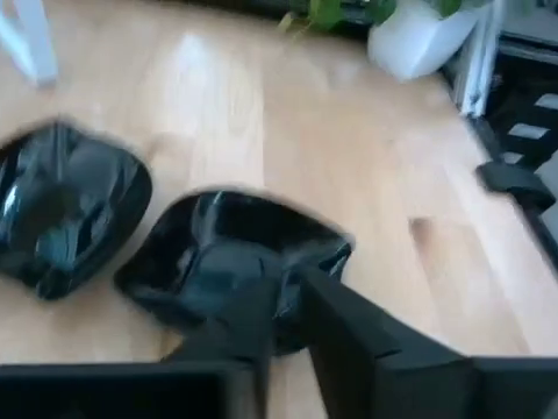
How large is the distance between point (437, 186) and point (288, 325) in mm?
180

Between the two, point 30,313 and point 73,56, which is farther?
point 73,56

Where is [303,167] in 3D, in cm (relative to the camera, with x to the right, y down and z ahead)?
(1.6, -2.8, 25.4)

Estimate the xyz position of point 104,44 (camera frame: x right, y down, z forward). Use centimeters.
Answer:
(-14.3, -13.4, 29.6)

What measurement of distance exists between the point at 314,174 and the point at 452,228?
95 millimetres

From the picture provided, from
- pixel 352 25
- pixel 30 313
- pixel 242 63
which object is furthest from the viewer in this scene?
pixel 352 25

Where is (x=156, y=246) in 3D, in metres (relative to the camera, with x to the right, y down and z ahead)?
(-0.053, 0.016, 0.159)

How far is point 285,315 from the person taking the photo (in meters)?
0.144

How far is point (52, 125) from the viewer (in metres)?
0.189

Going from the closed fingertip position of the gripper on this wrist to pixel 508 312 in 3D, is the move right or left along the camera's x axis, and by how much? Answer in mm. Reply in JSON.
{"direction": "right", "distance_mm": 125}

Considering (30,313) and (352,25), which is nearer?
(30,313)

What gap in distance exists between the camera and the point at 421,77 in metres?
0.383

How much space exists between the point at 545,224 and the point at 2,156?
1.104ft

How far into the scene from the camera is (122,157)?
184 millimetres

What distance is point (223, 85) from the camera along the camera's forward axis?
296 mm

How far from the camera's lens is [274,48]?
357mm

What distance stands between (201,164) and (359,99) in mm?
166

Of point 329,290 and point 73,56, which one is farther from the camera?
point 73,56

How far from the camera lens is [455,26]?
13.08 inches

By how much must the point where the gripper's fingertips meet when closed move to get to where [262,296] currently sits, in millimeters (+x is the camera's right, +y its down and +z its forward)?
(-5, -1, -26)

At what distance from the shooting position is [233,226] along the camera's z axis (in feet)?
0.554

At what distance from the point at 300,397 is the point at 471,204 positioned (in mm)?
187

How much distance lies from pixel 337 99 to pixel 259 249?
0.656 feet

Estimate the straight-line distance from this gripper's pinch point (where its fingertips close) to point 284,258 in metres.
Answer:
0.056

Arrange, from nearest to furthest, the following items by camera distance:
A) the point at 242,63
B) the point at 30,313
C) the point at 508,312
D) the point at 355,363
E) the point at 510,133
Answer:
1. the point at 355,363
2. the point at 30,313
3. the point at 508,312
4. the point at 242,63
5. the point at 510,133

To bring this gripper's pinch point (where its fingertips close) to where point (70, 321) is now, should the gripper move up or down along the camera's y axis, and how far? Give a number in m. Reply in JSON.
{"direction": "down", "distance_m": 0.027}

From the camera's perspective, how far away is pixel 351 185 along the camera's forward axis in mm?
254
